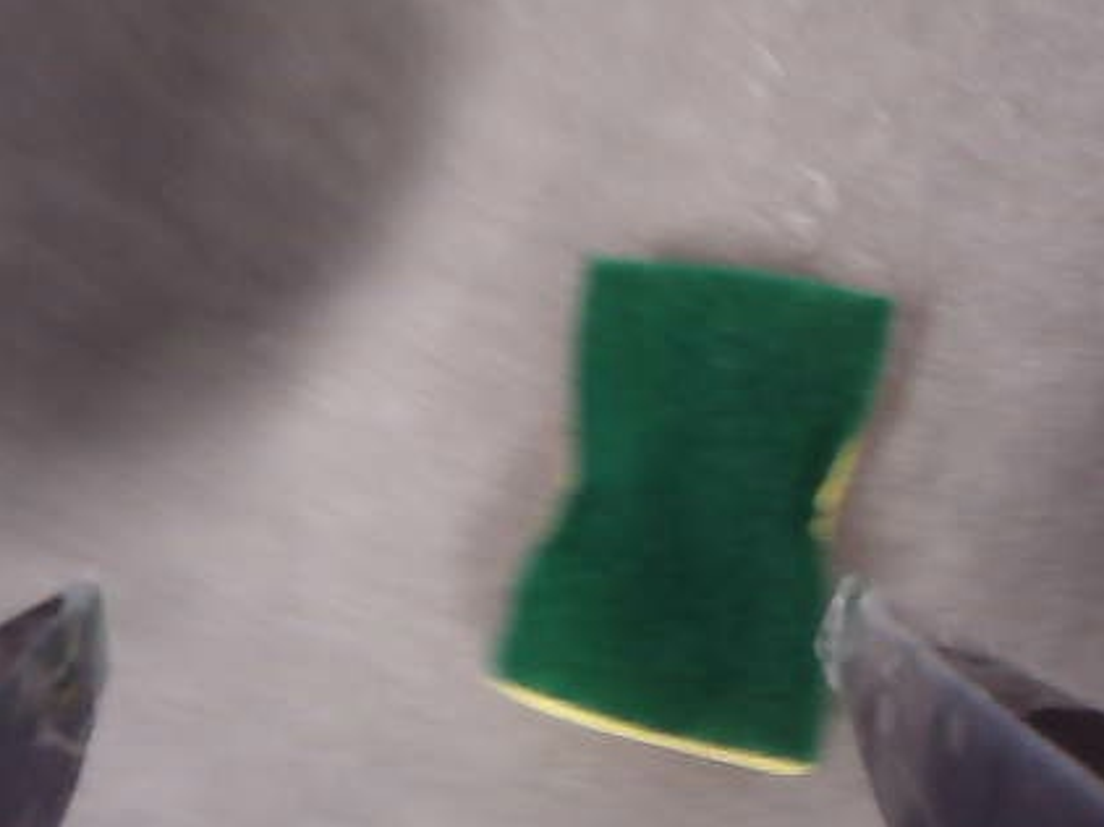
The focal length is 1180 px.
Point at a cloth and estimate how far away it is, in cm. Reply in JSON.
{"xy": [697, 509], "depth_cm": 24.6}
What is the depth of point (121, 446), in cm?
31.2
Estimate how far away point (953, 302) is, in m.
0.283
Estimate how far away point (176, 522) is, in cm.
30.3
